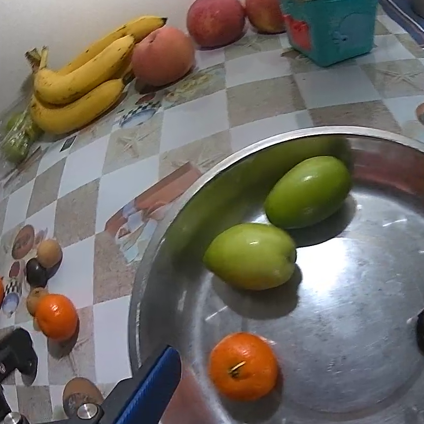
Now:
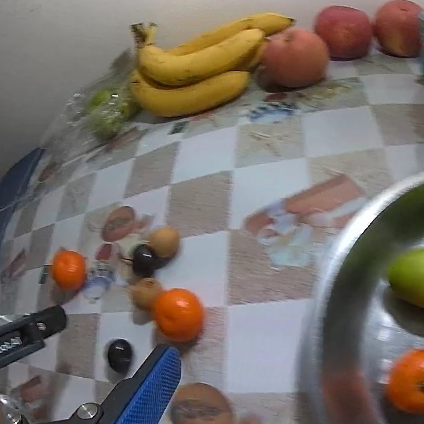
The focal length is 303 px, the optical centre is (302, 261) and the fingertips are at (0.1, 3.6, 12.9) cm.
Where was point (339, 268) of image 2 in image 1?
[154, 258]
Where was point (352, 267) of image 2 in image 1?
[171, 255]
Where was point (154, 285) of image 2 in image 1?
[39, 293]
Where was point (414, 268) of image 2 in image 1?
[221, 248]
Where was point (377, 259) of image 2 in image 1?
[203, 242]
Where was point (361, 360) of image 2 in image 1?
[196, 347]
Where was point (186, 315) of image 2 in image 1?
[59, 316]
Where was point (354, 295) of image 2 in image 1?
[182, 281]
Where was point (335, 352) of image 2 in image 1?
[166, 341]
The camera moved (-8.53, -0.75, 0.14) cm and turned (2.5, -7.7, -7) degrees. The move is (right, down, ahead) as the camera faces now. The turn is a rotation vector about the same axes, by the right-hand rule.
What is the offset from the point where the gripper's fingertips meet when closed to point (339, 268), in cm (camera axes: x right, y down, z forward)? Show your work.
In image 1: (154, 258)
Lens distortion: too large to triangulate
Depth by eye ≈ 17.5 cm
Right of the camera = (x − centre x) × depth / focal length = (339 − 302) × 17.5 / 303 = 2.1 cm
Down from the camera = (y − centre y) × depth / focal length = (268 − 261) × 17.5 / 303 = 0.4 cm
From the fingertips = (right, down, depth) − fingertips = (2.1, 0.4, 17.5) − (0.1, 3.6, 12.9) = (2.0, -3.2, 4.6) cm
Between the fingers? no
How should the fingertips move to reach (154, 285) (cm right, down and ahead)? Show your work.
In image 1: (39, 293)
Lens distortion: too large to triangulate
Depth by eye ≈ 21.0 cm
Right of the camera ≈ -11.3 cm
Down from the camera ≈ 1.8 cm
From the fingertips = (right, down, depth) − fingertips = (-11.3, 1.8, 21.0) − (0.1, 3.6, 12.9) = (-11.4, -1.8, 8.1) cm
Between the fingers? no
